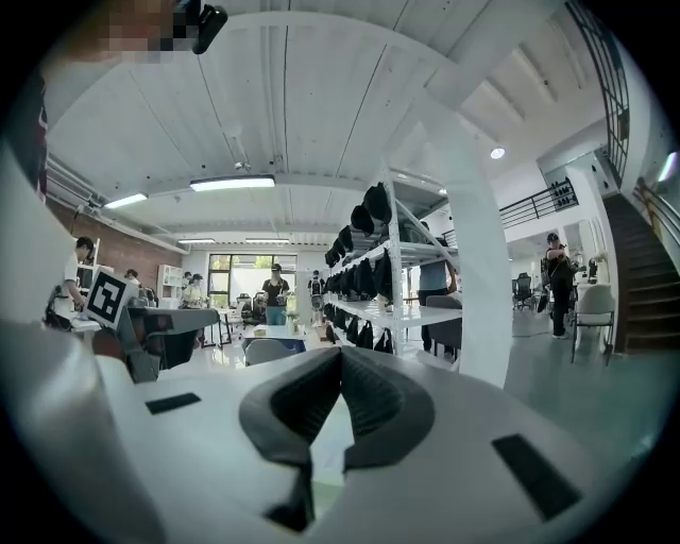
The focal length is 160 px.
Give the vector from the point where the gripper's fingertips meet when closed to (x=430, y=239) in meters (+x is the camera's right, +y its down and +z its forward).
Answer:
(0.532, -0.232, 0.746)

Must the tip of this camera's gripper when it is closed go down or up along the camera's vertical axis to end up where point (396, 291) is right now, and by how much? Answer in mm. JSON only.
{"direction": "down", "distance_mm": 50}

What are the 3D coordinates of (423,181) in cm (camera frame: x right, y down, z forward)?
(55.7, -60.1, 92.9)

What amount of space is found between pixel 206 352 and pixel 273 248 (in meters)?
3.251

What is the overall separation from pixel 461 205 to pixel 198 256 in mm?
6214

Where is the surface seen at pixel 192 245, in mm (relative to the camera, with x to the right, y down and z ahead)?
(-4775, -792, 4078)

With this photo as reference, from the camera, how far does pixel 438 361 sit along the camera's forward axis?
1.085m

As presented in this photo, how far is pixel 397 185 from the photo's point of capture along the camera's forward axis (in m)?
0.927

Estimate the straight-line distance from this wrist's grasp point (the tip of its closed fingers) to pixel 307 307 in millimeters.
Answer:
4942

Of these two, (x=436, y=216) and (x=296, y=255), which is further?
(x=436, y=216)

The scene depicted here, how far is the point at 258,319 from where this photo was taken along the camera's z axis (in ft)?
11.827

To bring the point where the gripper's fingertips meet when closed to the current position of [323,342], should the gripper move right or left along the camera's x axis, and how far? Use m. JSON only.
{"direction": "left", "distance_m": 0.347}

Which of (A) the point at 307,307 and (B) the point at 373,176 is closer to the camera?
(B) the point at 373,176

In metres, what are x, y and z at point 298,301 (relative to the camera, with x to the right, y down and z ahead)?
(-1.308, 0.950, 4.800)

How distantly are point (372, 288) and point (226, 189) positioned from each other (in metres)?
2.892

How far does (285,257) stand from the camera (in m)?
4.698

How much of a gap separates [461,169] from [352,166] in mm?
1610

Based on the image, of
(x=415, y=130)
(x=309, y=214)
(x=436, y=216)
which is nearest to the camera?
(x=415, y=130)

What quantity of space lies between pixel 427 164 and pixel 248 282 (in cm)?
495.5

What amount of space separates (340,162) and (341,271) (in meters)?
1.490

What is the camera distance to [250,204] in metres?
2.811

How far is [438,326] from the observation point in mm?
1214

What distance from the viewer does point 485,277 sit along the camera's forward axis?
2.260 feet

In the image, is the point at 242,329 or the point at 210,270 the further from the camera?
the point at 210,270

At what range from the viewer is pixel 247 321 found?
3479 mm

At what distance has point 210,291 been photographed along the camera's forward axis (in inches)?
160.49

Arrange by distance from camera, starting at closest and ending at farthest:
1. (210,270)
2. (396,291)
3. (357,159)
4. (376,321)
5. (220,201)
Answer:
(396,291) < (376,321) < (357,159) < (220,201) < (210,270)
